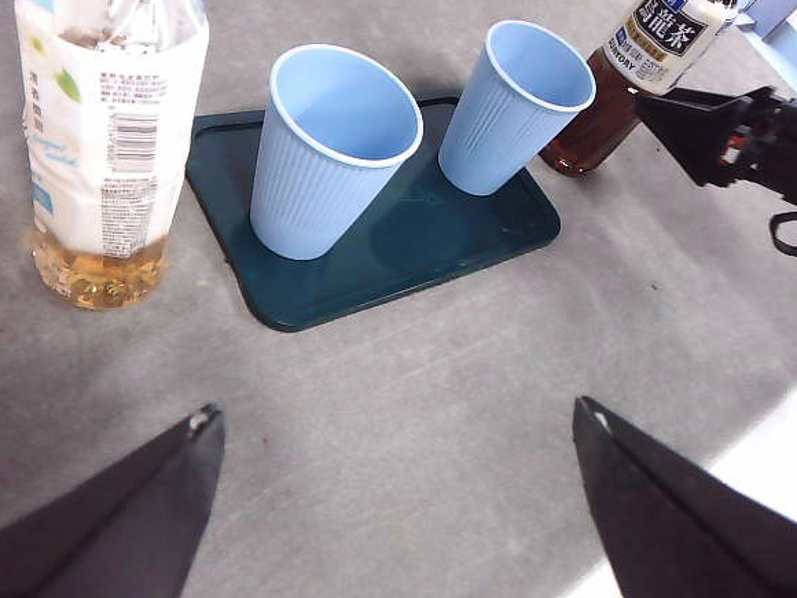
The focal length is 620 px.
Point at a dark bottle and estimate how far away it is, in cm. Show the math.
Location: (690, 6)
Edges: (622, 24), (680, 76)
Size in pixels = sqrt((680 - 622)^2 + (76 - 24)^2) = 78 px
Actual size ≈ 5.8 cm
Depth = focal length * actual size / size in pixels = 620 * 5.8 / 78 = 46.1 cm
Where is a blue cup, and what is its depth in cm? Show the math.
Location: (510, 129)
Edges: (440, 160), (565, 42)
Size in pixels = sqrt((565 - 440)^2 + (160 - 42)^2) = 172 px
Actual size ≈ 12.2 cm
Depth = focal length * actual size / size in pixels = 620 * 12.2 / 172 = 44.0 cm
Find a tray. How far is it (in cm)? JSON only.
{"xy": [425, 233], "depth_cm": 44.6}
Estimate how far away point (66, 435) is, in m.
0.292
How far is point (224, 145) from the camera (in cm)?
41.5
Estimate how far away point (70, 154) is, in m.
0.235
